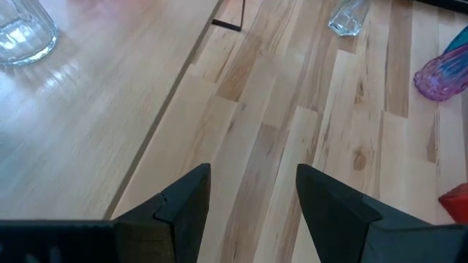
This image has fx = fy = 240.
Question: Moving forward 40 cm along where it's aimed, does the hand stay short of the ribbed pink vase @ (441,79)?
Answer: no

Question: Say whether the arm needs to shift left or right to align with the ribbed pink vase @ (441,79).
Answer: right

